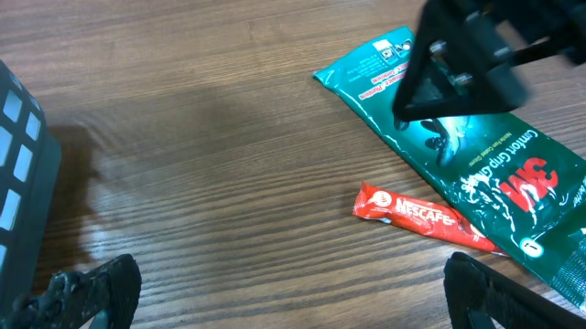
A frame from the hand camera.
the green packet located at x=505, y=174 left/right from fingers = right 19 centimeters
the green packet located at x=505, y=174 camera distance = 26 centimeters
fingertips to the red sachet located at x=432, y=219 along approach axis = 13 centimeters
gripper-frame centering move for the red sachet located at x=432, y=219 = right 11 centimeters and down 8 centimeters
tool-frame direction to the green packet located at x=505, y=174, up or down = down
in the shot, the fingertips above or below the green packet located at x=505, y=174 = below
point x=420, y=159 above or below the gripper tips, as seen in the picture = above
